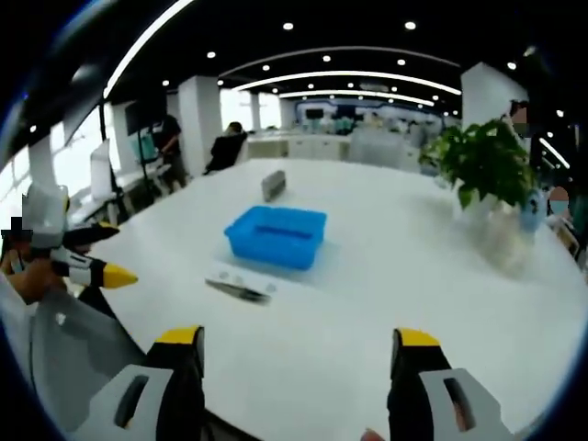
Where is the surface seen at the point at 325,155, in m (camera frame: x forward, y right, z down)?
(2.438, 0.385, -1.030)

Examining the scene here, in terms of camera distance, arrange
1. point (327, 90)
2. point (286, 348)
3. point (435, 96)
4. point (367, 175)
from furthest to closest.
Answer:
point (327, 90)
point (435, 96)
point (367, 175)
point (286, 348)

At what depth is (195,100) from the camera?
8.167ft

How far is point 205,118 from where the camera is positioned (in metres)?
2.84

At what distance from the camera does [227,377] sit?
172mm

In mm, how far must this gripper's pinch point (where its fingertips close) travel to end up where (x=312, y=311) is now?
141

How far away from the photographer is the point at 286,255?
319 millimetres

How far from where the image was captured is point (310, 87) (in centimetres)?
431.3

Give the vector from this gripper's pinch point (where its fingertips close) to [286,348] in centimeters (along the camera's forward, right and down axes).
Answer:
(8.4, -1.7, 8.0)

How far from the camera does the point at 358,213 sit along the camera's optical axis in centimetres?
49.9

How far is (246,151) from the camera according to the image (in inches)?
110.67

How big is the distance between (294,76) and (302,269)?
4.66 m

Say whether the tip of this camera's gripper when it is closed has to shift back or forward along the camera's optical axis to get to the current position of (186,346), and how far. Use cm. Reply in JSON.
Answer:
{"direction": "back", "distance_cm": 2.4}

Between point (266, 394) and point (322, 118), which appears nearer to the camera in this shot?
point (266, 394)

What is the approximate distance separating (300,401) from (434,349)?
14.6cm

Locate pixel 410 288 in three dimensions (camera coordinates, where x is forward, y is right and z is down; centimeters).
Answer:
(27.3, 18.6, 9.2)

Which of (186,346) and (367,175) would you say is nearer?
(186,346)

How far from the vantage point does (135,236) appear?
0.45 m

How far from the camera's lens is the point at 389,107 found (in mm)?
3866

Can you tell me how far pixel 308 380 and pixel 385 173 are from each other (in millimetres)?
914

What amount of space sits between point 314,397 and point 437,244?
0.40 m

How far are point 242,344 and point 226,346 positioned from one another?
0.070ft

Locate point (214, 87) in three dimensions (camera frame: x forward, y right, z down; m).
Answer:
(2.716, -1.571, -2.781)

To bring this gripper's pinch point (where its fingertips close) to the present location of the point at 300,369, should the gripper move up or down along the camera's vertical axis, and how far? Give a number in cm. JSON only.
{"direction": "down", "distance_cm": 9.5}

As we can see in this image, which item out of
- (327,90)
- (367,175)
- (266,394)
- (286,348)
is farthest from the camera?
(327,90)

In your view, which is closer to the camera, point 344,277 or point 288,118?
point 344,277

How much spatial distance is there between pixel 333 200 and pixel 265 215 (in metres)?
0.24
